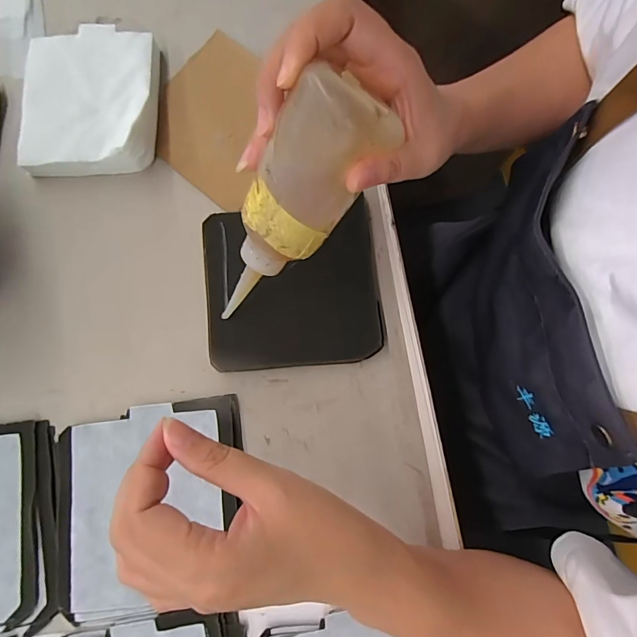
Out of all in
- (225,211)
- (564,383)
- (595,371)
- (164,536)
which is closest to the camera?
(164,536)

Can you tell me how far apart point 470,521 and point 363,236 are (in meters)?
0.34

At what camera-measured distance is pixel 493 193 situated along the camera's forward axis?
0.55 meters

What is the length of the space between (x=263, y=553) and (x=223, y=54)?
1.306ft

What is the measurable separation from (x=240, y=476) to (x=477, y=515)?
0.36m

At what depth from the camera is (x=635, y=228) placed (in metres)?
0.23

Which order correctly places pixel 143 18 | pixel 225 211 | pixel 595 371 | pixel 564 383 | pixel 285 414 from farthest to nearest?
pixel 143 18
pixel 225 211
pixel 285 414
pixel 564 383
pixel 595 371

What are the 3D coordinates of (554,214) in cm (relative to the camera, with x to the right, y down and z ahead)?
(15.6, -6.8, 27.6)

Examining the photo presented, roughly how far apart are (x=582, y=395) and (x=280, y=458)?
0.656 ft

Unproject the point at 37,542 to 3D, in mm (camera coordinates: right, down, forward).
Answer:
(-202, 161, 273)

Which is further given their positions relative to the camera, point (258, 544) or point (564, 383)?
point (564, 383)

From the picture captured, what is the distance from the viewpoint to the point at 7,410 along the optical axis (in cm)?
29.3

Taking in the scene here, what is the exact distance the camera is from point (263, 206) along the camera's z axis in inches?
8.99

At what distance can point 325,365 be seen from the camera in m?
0.31

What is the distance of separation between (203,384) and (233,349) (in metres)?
0.04

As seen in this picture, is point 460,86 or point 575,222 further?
point 460,86

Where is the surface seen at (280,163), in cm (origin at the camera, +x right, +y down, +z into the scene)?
(-2.0, -8.0, 21.3)

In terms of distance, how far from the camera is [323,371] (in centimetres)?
31.1

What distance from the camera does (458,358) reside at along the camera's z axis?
433mm

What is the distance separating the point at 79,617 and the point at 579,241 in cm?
41.2

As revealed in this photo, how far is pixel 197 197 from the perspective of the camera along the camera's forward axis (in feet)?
1.12

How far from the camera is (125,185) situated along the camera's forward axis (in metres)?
0.34

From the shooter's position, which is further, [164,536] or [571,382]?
[571,382]
